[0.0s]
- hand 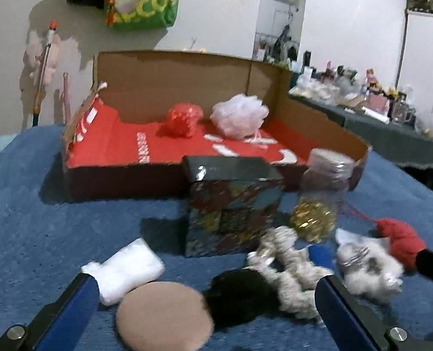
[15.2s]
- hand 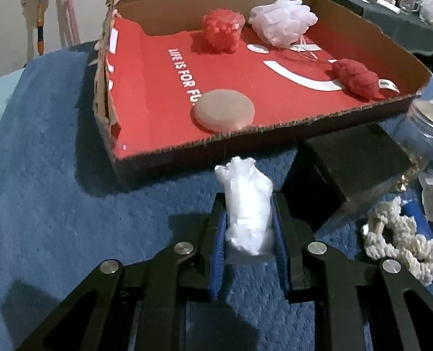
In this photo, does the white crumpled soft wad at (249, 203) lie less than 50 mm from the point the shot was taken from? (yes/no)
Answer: No.
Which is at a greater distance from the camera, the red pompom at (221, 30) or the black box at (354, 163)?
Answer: The red pompom.
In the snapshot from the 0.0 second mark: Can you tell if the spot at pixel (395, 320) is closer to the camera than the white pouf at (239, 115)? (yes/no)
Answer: Yes.
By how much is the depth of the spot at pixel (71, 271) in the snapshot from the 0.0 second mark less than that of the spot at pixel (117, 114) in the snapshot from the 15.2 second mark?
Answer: 24 mm.
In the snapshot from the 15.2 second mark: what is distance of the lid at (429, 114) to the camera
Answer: Around 131 mm.
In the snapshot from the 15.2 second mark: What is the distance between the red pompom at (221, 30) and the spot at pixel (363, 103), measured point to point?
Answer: Around 196 mm.
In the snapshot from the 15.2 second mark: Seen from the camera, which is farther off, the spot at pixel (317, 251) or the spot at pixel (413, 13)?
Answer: The spot at pixel (413, 13).
